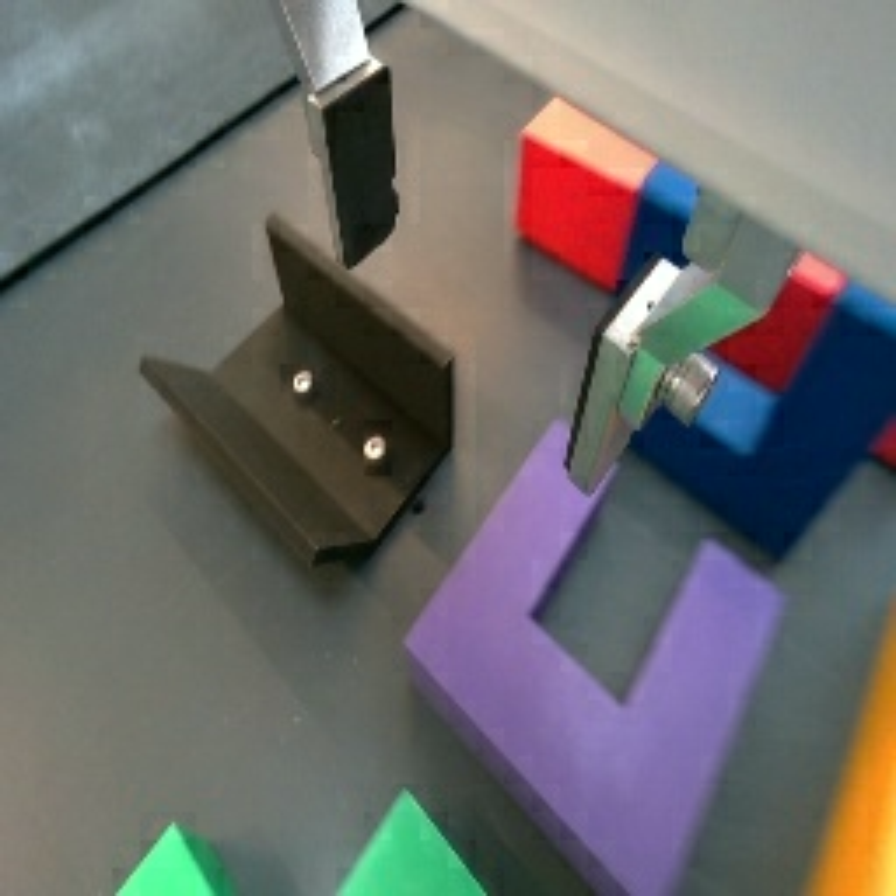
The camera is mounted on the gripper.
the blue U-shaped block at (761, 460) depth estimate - 21.9 cm
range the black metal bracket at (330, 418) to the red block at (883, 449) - 26.4 cm
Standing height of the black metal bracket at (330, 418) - 4.9 cm
